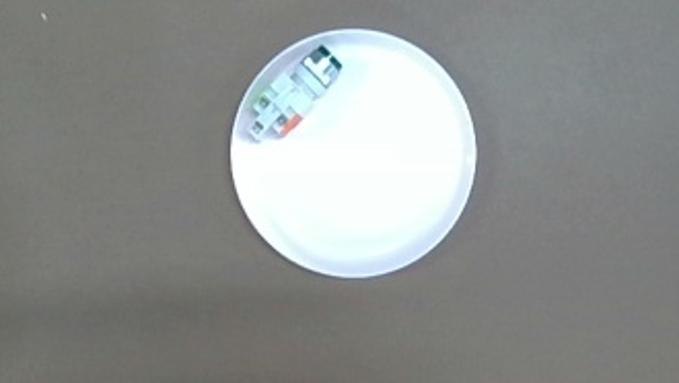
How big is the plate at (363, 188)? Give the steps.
Physical size ≈ 18.6 cm
Edges: (352, 29), (352, 276)
Size in the image = 276 - 29 = 247 px
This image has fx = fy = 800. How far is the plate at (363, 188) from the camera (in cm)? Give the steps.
Distance from the camera = focal length * physical size / size in the image = 800 * 18.6 / 247 = 60.2 cm
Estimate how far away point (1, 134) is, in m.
0.61
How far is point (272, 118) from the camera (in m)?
0.58
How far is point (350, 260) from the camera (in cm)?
62.1
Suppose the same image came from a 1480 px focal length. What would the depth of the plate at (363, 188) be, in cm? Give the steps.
Distance from the camera = focal length * physical size / size in the image = 1480 * 18.6 / 247 = 111.4 cm
